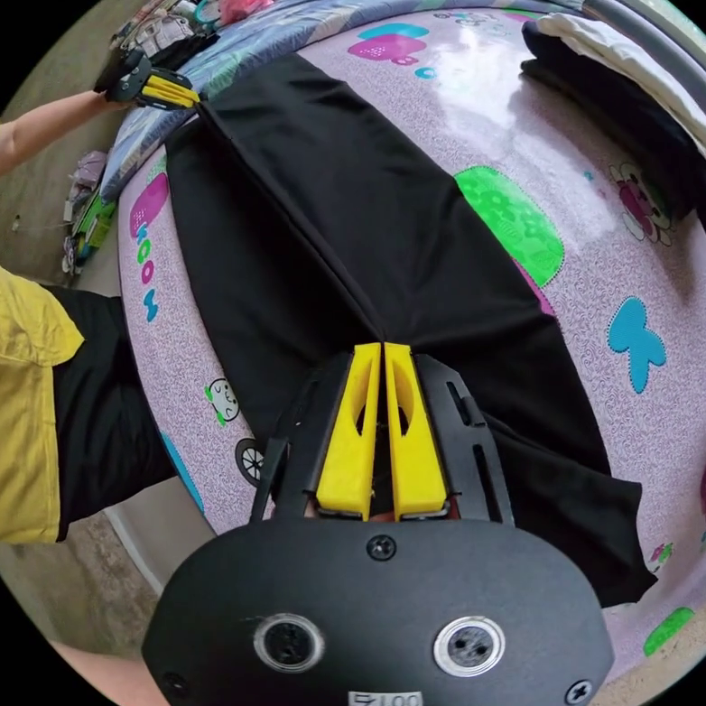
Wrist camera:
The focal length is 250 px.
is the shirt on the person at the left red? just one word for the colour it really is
yellow
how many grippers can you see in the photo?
there are two grippers in view.
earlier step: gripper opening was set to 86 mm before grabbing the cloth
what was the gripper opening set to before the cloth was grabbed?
it was set to 86 mm.
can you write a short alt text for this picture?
two grippers hold a piece of dark fabric spread over a colourful patterned surface.
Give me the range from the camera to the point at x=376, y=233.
The range from the camera to the point at x=376, y=233 is 0.222 metres.
